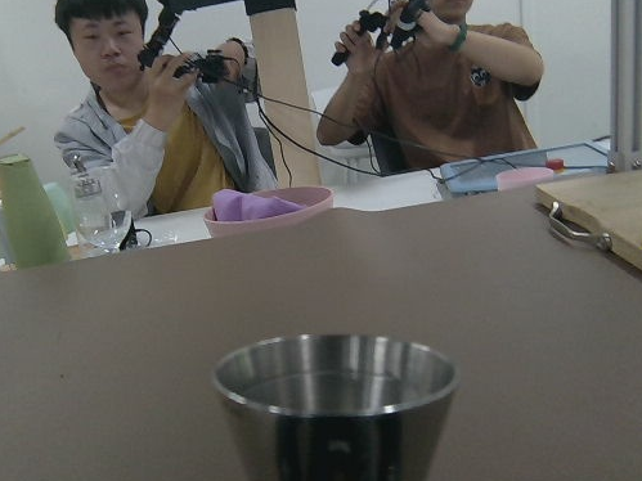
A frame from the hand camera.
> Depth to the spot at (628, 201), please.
about 54.0 centimeters
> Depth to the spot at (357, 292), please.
about 48.3 centimeters
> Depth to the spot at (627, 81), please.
about 65.2 centimeters
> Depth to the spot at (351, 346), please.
about 17.2 centimeters
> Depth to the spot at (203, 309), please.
about 49.8 centimeters
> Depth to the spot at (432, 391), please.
about 14.7 centimeters
